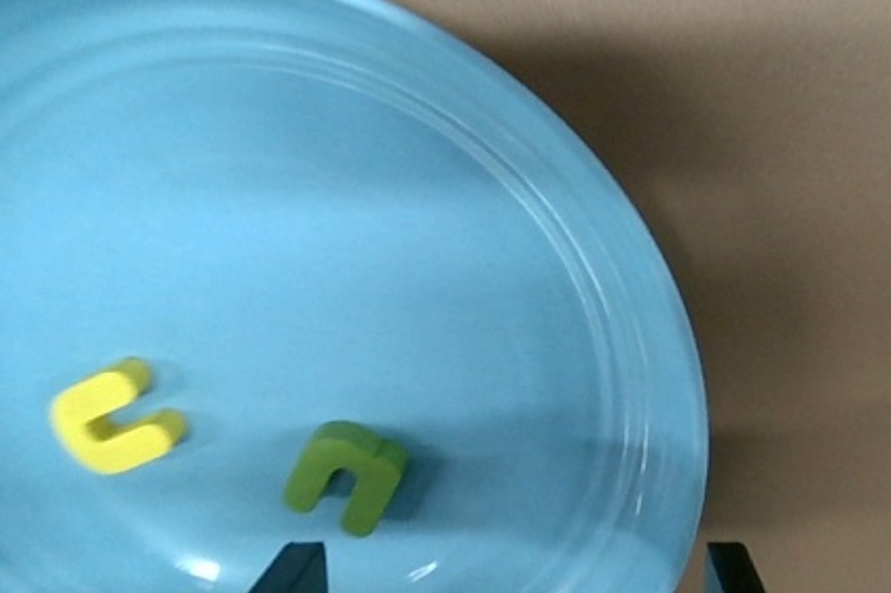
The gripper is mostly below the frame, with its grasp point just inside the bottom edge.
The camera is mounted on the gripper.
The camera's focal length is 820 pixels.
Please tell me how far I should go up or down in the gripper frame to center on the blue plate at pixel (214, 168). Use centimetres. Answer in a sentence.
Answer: In the end effector's frame, the blue plate's up/down displacement from the approach line is 8.1 centimeters up.
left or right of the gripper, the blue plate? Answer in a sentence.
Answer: To center on the blue plate, the arm must translate left.
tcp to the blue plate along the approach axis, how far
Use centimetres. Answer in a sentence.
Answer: Projected onto the approach axis, the distance from the fingertips to the blue plate comes to 1.1 centimeters.
